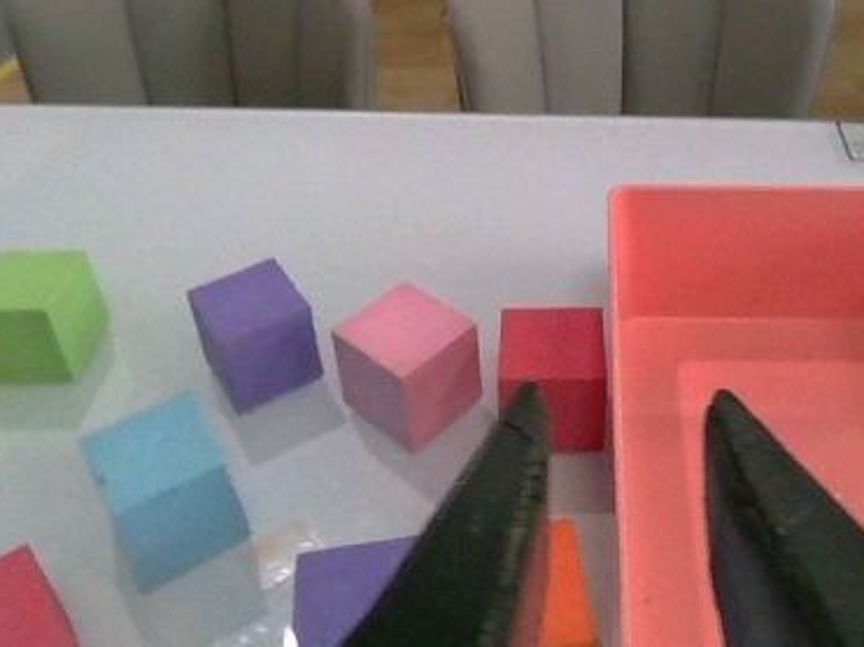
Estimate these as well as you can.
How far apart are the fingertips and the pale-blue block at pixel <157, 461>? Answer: Looks like 0.426 metres.
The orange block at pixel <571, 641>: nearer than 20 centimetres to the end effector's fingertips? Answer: no
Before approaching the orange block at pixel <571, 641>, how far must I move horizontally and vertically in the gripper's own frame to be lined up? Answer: Go 0.001 metres to the right and 0.276 metres down.
